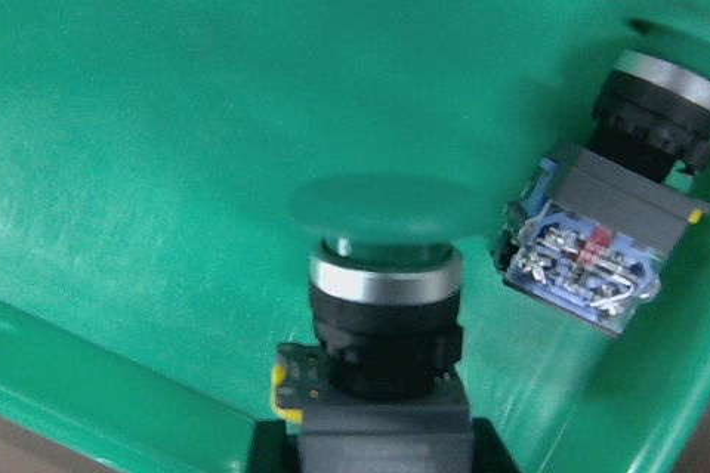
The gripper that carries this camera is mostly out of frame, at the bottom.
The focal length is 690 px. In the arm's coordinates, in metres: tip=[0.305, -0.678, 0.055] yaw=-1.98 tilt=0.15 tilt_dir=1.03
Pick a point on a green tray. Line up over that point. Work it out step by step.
Green tray: at (111, 65)
Going straight down, the gripper lands at: (385, 382)
Offset right in the image ≈ -0.081 m
Offset up in the image ≈ 0.099 m
Image right, in the arm's axes = (cos(yaw), sin(yaw)) = (cos(-1.98), sin(-1.98)) = (-0.398, -0.917)
Image up, in the arm's axes = (-sin(yaw), cos(yaw)) = (0.917, -0.398)
Move = offset right · image right + offset up · image up = -0.081 · (-0.398, -0.917) + 0.099 · (0.917, -0.398) = (0.123, 0.035) m
Goal = tip + move = (0.305, -0.678) + (0.123, 0.035) = (0.428, -0.643) m
Distance to move = √(0.123² + 0.035²) = 0.128 m
Lined up to begin with (within 0.02 m)? 0.128 ≥ 0.02, so no
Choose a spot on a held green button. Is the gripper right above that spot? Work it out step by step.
Held green button: at (380, 280)
Going straight down, the gripper lands at: (385, 382)
Offset right in the image ≈ 0.004 m
Offset up in the image ≈ 0.046 m
Image right, in the arm's axes = (cos(yaw), sin(yaw)) = (cos(-1.98), sin(-1.98)) = (-0.398, -0.917)
Image up, in the arm's axes = (-sin(yaw), cos(yaw)) = (0.917, -0.398)
Move = offset right · image right + offset up · image up = 0.004 · (-0.398, -0.917) + 0.046 · (0.917, -0.398) = (0.041, -0.022) m
Goal = tip + move = (0.305, -0.678) + (0.041, -0.022) = (0.346, -0.700) m
Distance to move = √(0.041² + (-0.022)²) = 0.047 m
Lined up (within 0.02 m)? 0.047 ≥ 0.02, so no
